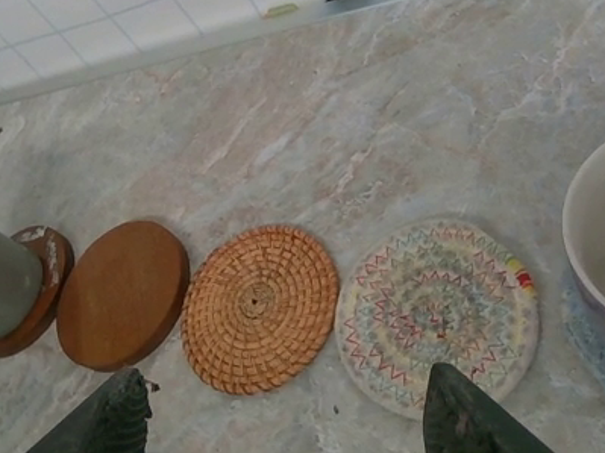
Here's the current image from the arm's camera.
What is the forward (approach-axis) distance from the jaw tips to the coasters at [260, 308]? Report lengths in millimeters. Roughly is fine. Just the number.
219
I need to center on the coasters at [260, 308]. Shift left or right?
left
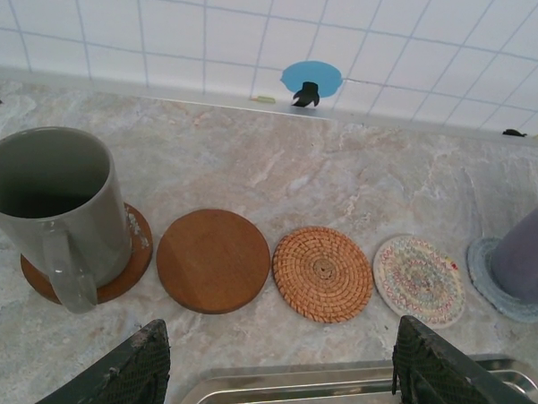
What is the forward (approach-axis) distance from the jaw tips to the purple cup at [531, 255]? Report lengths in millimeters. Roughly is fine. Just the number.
214
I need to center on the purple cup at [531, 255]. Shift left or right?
right
